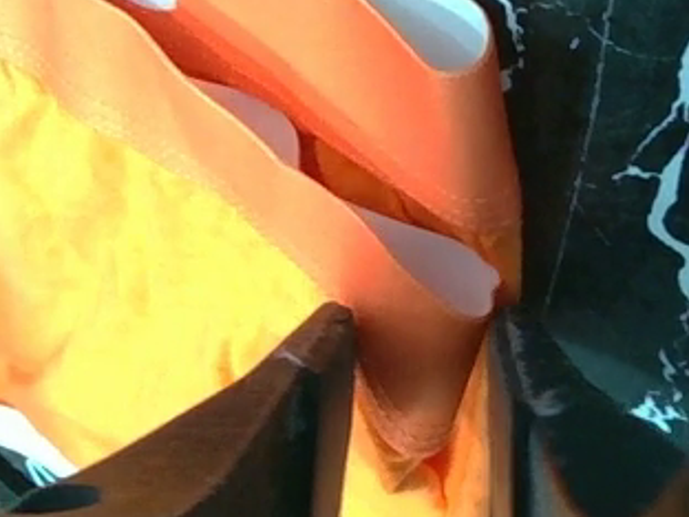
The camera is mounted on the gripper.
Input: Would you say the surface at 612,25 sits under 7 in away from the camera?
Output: Yes
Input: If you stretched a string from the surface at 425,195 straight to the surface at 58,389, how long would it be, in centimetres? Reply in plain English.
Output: The real-world distance between the surface at 425,195 and the surface at 58,389 is approximately 16.8 cm.
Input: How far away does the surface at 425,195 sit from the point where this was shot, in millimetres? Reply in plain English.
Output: Relative to the camera, the surface at 425,195 sits at a depth of 137 mm.
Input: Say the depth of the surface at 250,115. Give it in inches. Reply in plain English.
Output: The surface at 250,115 appears at a camera distance of 6.0 in.
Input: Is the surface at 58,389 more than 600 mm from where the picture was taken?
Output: No
